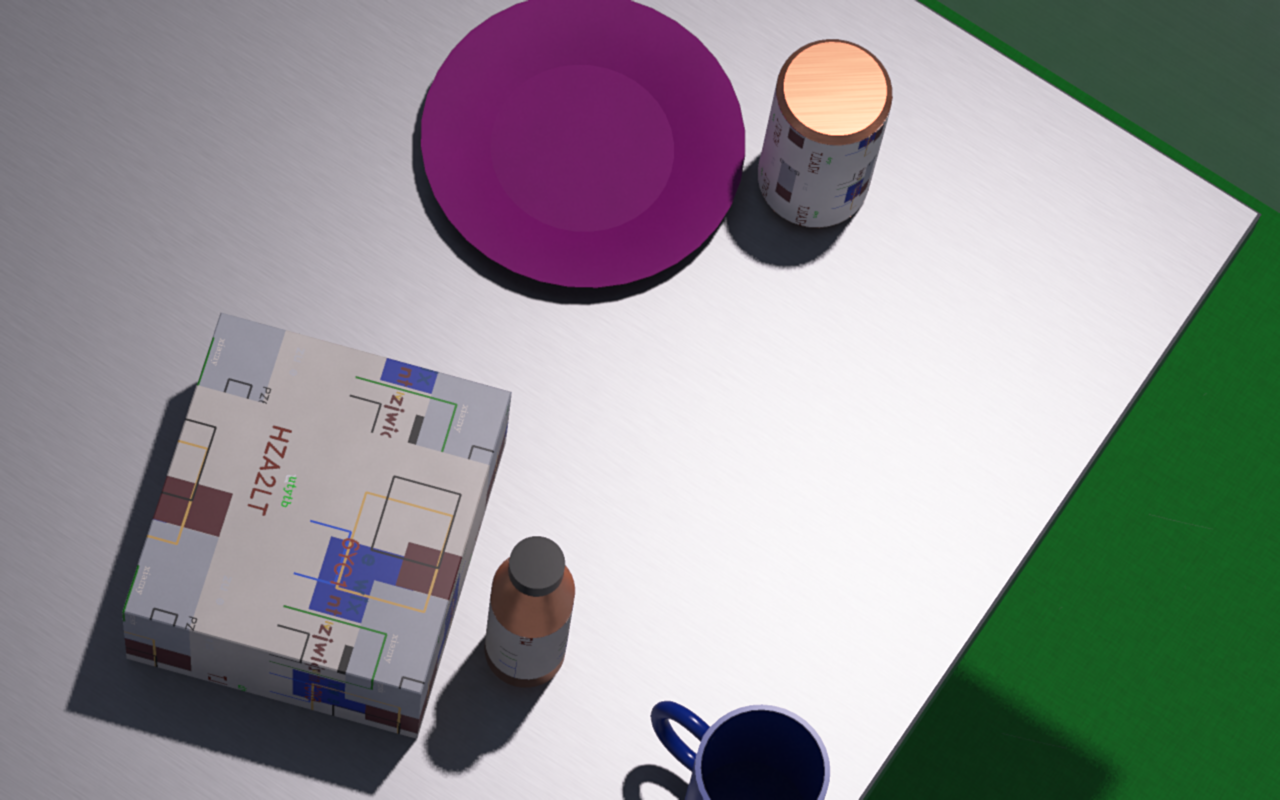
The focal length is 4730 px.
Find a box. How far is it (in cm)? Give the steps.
Position in the image: (316, 525)
Opposite edges: (264, 695), (366, 352)
Size in the image = √((366 − 264)² + (695 − 352)²) = 358 px
Physical size ≈ 19.8 cm
Depth = focal length × physical size / size in the image = 4730 × 19.8 / 358 = 261.6 cm
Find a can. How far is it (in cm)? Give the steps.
Position in the image: (824, 132)
Opposite edges: (768, 121), (880, 145)
Size in the image = √((880 − 768)² + (145 − 121)²) = 115 px
Physical size ≈ 6.5 cm
Depth = focal length × physical size / size in the image = 4730 × 6.5 / 115 = 267.3 cm
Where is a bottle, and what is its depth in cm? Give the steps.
Position in the image: (529, 613)
Opposite edges: (489, 606), (571, 616)
Size in the image = √((571 − 489)² + (616 − 606)²) = 83 px
Physical size ≈ 4.4 cm
Depth = focal length × physical size / size in the image = 4730 × 4.4 / 83 = 250.7 cm
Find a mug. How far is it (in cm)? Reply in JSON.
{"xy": [747, 753], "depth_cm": 261.6}
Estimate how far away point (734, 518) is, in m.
2.688
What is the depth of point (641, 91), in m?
2.780
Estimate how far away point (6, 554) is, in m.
2.650
